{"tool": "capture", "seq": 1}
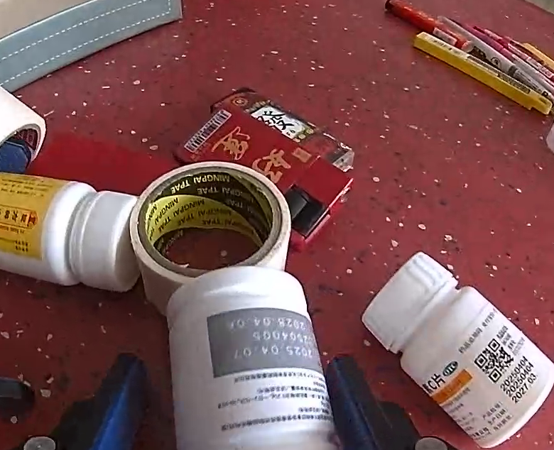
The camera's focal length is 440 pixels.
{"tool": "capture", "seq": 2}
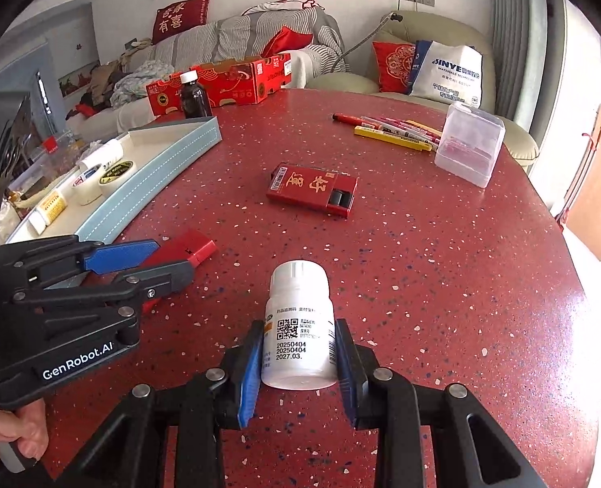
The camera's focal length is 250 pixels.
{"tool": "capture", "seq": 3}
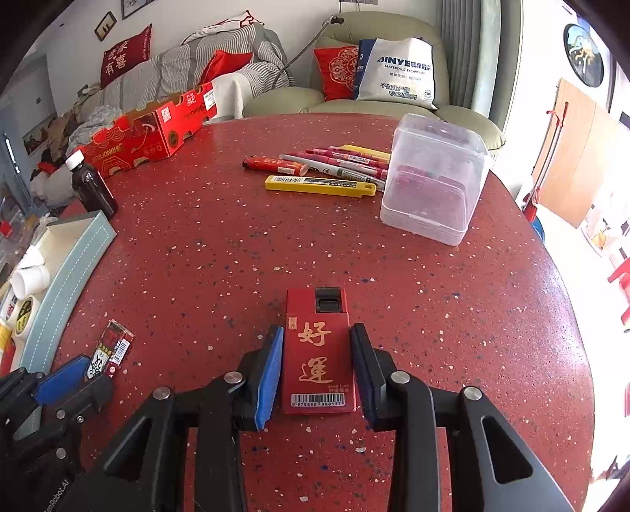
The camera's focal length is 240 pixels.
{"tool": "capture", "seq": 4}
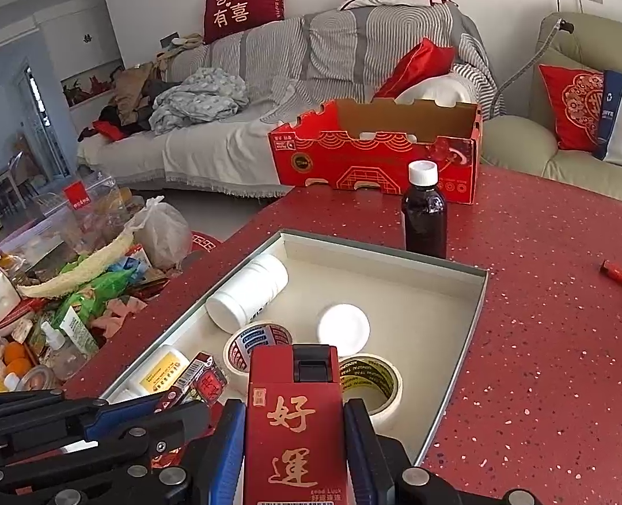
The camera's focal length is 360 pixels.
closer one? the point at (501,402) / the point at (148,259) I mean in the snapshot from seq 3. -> point at (501,402)
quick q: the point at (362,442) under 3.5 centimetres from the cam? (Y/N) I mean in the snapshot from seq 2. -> N
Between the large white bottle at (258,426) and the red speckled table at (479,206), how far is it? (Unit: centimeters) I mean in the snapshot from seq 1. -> 14.5
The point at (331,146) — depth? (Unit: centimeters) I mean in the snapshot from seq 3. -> 27.0
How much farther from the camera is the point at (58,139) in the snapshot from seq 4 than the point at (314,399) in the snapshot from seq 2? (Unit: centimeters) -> 355.9
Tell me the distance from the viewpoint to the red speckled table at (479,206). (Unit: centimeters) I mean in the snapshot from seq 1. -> 18.2
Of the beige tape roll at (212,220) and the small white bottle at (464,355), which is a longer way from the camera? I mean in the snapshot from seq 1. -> beige tape roll
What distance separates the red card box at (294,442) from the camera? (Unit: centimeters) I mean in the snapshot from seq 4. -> 10.1
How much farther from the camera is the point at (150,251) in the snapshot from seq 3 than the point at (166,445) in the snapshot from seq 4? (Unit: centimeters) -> 5.2
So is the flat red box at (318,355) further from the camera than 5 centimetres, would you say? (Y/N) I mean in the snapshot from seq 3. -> Y
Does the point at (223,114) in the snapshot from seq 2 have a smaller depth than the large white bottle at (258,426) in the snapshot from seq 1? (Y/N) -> N
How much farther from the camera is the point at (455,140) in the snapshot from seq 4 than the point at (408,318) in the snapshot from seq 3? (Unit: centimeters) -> 25.3
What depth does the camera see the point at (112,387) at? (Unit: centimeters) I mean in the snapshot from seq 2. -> 9.7
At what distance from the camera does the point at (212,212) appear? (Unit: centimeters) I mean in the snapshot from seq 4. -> 169.3
